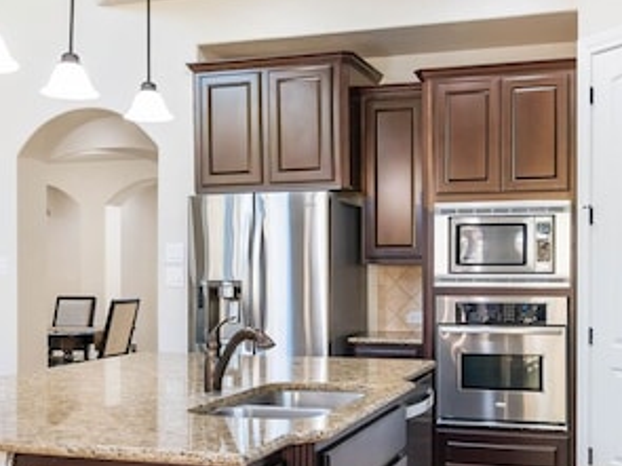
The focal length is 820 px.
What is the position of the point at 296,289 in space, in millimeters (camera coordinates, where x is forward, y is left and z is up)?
(4691, 80, -330)

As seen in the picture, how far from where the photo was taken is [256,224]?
189 inches

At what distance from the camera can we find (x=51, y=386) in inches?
105

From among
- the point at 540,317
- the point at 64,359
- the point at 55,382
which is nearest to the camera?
the point at 55,382

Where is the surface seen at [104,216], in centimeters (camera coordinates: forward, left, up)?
(1052, 259, 19)

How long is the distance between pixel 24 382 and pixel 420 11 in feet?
10.4

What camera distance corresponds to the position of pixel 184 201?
17.2ft

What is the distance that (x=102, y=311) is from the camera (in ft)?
35.2

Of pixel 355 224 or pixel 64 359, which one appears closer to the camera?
pixel 355 224

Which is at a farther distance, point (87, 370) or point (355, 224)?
point (355, 224)

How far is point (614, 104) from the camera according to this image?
4163 mm

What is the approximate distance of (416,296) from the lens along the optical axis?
5.36 m

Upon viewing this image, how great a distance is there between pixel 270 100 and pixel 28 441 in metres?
3.42

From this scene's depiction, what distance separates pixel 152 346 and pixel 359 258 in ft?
18.9

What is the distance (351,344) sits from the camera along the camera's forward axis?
191 inches

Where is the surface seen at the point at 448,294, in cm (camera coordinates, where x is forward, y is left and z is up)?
(468, -79, -36)

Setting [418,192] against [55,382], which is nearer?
[55,382]

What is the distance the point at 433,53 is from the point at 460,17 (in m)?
0.69

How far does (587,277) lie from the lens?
4.29m

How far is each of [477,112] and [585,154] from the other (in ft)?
2.29

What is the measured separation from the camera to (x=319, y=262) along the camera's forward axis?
4.70 metres

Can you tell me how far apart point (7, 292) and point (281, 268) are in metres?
2.14

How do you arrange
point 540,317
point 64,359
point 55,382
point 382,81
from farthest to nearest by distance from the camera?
1. point 64,359
2. point 382,81
3. point 540,317
4. point 55,382
